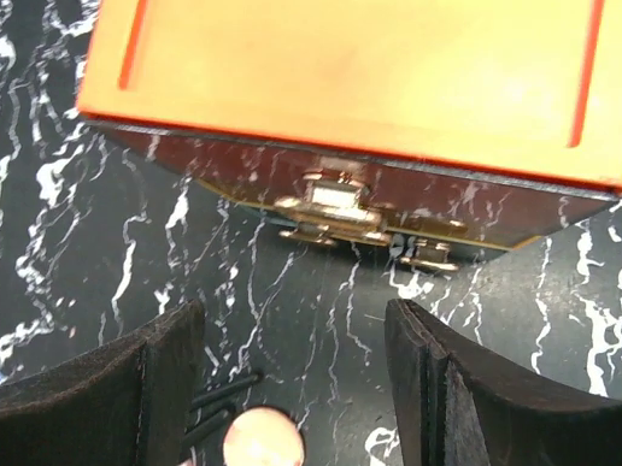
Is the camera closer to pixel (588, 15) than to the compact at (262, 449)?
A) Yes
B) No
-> A) Yes
